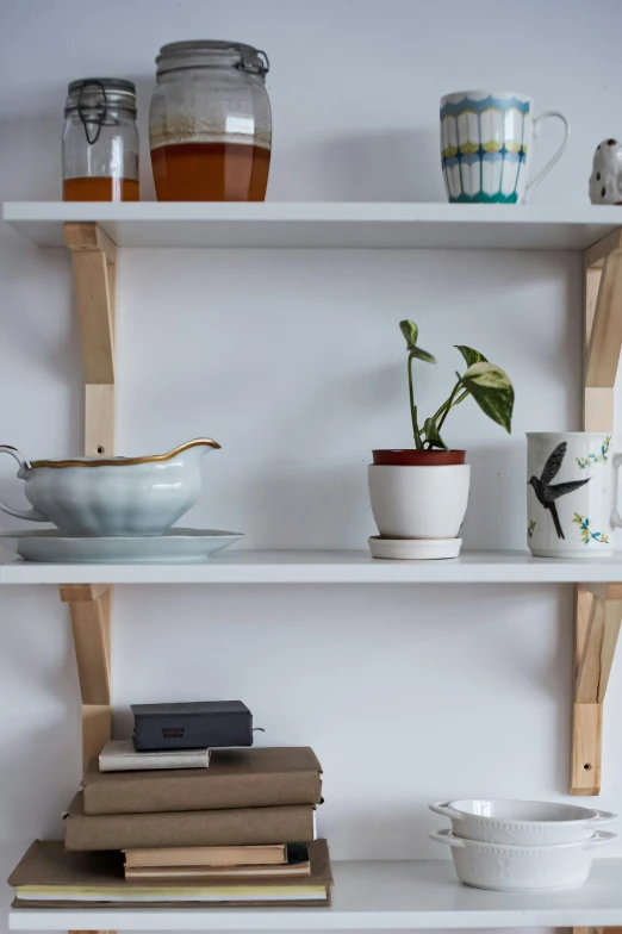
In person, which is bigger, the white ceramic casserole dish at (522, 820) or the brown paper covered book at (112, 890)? The brown paper covered book
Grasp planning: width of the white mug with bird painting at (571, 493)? 0.4 ft
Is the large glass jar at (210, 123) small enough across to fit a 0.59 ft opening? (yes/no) Yes
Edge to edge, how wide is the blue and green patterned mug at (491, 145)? 0.4 ft
